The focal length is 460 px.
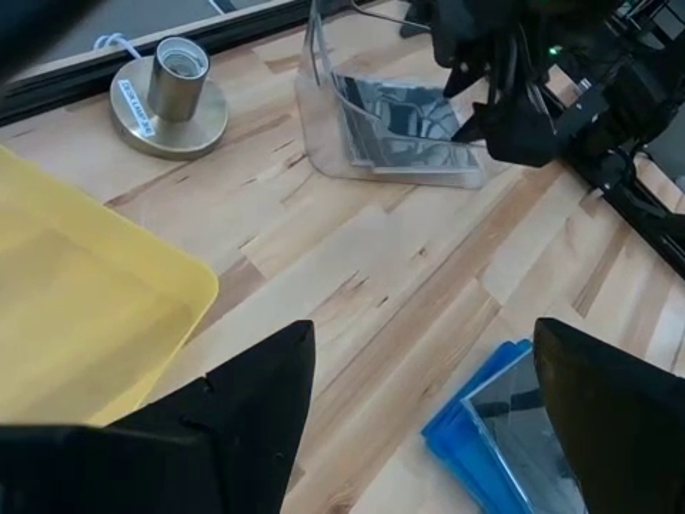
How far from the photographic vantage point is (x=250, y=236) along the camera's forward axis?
419 millimetres

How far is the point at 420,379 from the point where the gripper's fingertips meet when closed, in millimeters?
321

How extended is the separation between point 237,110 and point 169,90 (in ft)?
0.336

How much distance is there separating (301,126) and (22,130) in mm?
240

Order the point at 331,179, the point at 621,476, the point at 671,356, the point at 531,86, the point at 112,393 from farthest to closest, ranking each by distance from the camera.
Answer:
1. the point at 671,356
2. the point at 331,179
3. the point at 531,86
4. the point at 112,393
5. the point at 621,476

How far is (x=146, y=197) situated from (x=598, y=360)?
0.390 meters

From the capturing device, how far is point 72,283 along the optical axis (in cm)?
35.1

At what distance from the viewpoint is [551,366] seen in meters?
0.092

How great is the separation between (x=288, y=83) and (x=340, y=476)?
0.400 meters

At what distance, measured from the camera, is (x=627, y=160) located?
0.617 m

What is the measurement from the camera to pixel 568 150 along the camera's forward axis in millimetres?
641

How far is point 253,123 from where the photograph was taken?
47.7 cm

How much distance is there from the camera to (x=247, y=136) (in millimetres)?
467

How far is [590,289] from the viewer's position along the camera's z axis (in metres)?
0.545

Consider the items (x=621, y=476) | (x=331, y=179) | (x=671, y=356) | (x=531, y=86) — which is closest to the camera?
(x=621, y=476)

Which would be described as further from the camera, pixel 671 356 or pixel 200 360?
pixel 671 356

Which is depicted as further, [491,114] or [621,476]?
[491,114]

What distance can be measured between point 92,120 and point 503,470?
1.468 ft

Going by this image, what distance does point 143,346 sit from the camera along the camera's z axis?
0.348m

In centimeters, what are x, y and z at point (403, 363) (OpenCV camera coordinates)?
(5.5, 9.6, 41.3)

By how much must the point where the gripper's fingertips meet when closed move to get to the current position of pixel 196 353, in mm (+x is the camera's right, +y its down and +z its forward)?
(-130, 53, 251)

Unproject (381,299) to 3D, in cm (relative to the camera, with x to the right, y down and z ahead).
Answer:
(3.8, 4.0, 43.6)

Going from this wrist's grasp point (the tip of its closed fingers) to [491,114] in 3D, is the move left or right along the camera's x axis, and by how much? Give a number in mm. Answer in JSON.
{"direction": "right", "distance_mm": 101}

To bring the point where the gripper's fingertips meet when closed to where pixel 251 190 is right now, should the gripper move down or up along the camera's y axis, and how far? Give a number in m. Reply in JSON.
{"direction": "up", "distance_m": 0.082}

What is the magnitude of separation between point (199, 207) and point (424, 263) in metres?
0.222

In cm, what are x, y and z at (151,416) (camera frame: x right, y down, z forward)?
(-2.6, 2.2, 6.5)

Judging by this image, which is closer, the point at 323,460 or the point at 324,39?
the point at 323,460
